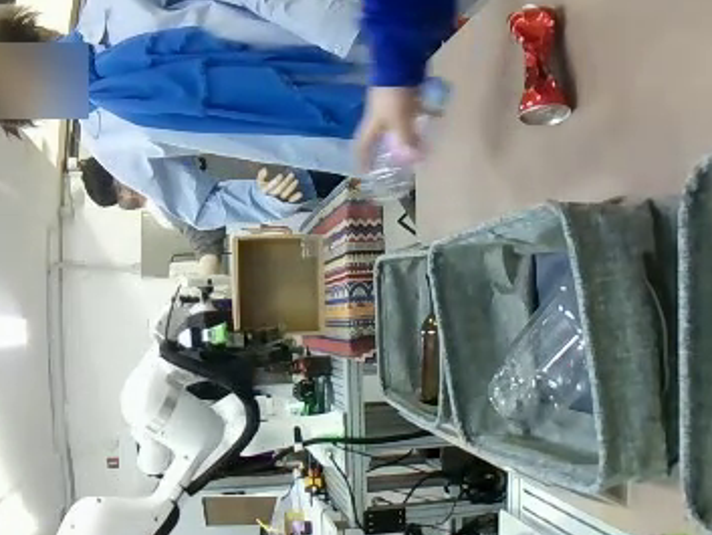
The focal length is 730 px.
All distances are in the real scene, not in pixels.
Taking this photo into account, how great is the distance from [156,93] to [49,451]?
4453mm

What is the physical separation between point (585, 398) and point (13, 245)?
15.081 feet

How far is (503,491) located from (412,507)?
369 mm

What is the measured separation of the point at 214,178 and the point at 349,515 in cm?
147.1

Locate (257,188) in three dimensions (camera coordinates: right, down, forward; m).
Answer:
(-0.204, -0.163, 1.491)

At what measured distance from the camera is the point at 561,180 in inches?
28.05

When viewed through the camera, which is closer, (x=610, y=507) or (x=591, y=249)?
(x=591, y=249)

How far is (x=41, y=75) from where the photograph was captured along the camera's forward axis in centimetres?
120.7

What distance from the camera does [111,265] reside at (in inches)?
215.66

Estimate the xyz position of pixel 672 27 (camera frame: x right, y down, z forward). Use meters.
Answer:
(0.245, -0.197, 0.522)

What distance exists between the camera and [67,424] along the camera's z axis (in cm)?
542.9

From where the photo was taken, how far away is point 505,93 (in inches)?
33.45

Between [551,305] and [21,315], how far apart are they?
4.589 metres

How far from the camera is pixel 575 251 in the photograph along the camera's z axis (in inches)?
19.00

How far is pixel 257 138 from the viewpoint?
1289 mm

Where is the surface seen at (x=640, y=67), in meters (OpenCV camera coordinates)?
(0.236, -0.175, 0.572)

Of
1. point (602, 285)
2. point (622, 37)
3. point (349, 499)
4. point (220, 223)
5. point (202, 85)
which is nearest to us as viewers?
point (602, 285)

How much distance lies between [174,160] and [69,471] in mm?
4797

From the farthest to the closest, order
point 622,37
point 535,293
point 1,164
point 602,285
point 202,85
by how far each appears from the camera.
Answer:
point 1,164 > point 202,85 > point 535,293 > point 622,37 > point 602,285

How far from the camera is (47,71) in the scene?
1.213 metres

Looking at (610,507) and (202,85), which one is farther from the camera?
(202,85)

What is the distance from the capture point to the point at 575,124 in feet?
2.245

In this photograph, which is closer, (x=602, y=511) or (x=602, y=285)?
(x=602, y=285)
